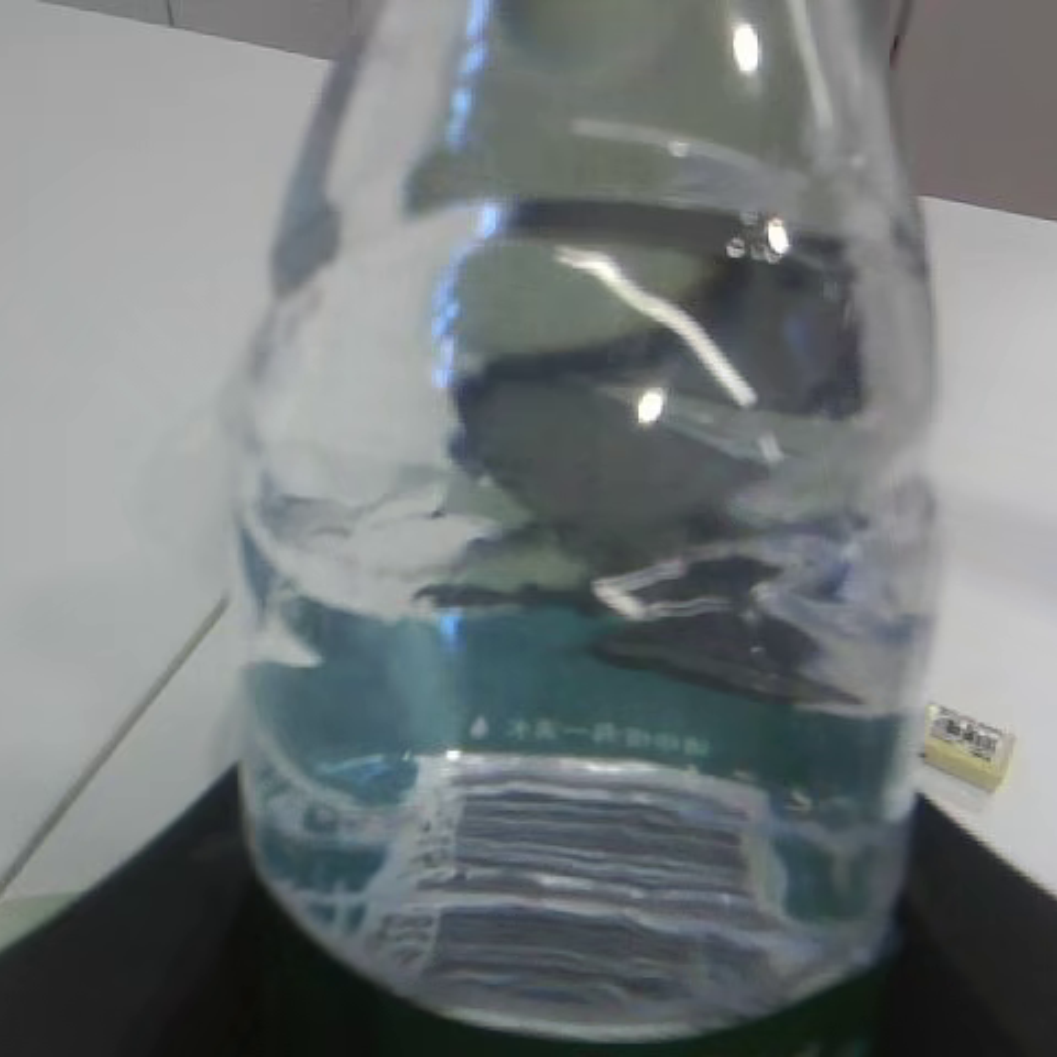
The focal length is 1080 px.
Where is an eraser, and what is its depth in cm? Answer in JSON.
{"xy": [967, 745], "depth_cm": 40.6}
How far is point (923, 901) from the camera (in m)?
0.08
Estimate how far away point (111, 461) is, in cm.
51.8
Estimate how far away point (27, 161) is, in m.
0.72
